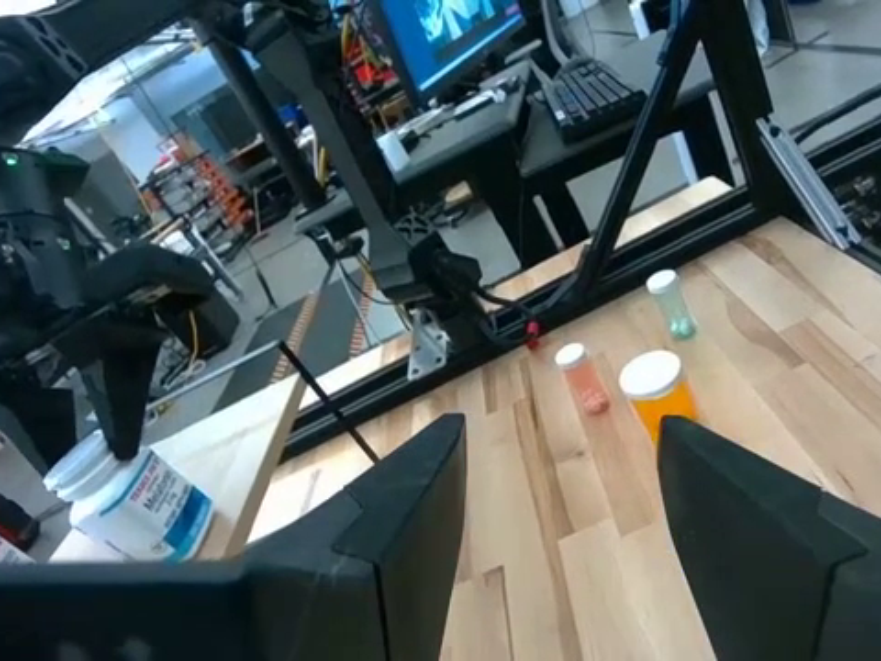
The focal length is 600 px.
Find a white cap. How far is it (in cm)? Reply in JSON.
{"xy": [648, 377], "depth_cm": 41.3}
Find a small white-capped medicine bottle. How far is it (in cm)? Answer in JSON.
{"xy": [140, 513], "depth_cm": 32.9}
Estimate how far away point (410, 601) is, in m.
0.07
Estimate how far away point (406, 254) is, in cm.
58.5
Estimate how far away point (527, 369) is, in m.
0.62
